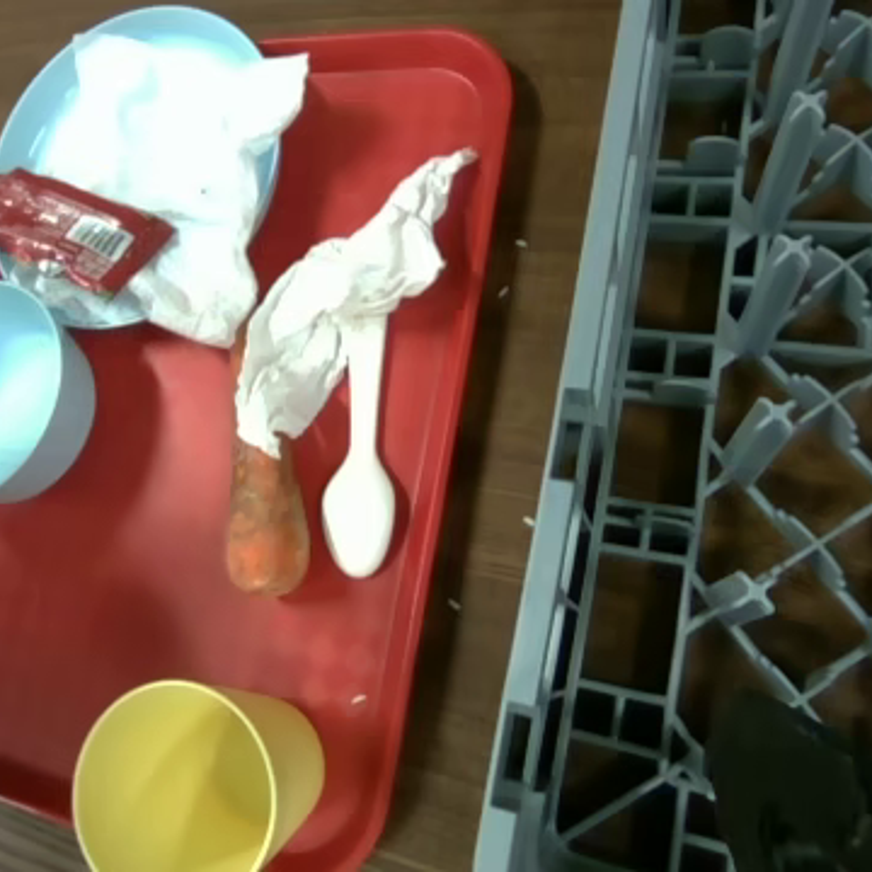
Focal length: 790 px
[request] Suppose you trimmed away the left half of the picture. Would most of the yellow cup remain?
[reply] No.
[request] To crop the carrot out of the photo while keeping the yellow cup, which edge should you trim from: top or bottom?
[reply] Top.
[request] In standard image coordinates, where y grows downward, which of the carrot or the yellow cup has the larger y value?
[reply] The yellow cup.
